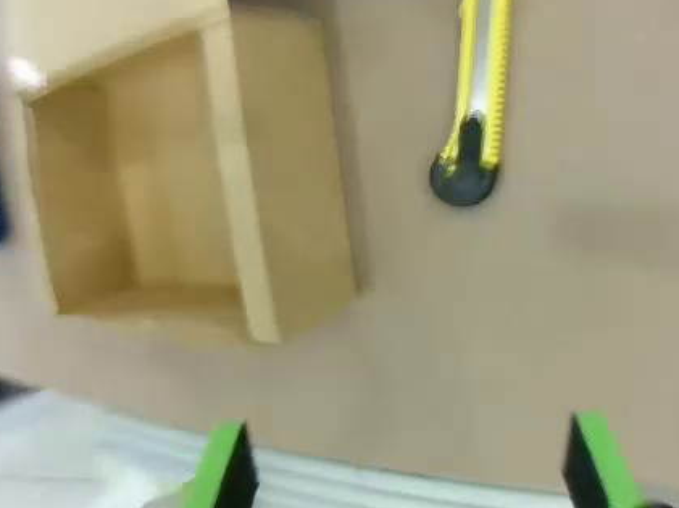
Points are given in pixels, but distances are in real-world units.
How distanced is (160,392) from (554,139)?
0.413 metres

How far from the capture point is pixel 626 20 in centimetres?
25.0

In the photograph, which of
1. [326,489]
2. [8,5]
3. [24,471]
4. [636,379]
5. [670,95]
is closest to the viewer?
[670,95]

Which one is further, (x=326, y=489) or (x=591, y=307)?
(x=326, y=489)

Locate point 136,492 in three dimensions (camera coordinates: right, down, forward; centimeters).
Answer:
(-31.0, 35.1, 79.0)

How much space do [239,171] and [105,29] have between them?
0.457 feet

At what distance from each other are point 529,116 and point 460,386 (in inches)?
6.66

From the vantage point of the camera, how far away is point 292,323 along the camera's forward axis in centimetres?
31.7

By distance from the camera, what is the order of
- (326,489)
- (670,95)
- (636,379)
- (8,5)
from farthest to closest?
1. (326,489)
2. (8,5)
3. (636,379)
4. (670,95)

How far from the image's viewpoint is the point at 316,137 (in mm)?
340

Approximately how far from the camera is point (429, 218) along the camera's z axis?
13.26 inches

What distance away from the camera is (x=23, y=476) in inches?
63.66

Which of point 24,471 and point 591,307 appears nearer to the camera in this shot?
point 591,307

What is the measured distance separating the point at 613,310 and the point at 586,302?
0.052 ft

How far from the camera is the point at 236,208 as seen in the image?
0.971 ft

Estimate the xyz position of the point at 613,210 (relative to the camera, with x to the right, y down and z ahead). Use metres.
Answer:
(0.141, -0.023, 0.278)

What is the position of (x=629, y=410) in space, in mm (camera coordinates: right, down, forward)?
(164, 90, 298)

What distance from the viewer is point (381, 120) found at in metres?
0.337

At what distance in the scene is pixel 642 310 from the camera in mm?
282

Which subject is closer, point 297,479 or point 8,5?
point 8,5

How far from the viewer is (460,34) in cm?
29.9

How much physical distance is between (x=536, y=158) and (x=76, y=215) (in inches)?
14.07

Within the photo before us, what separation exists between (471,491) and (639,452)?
0.266m
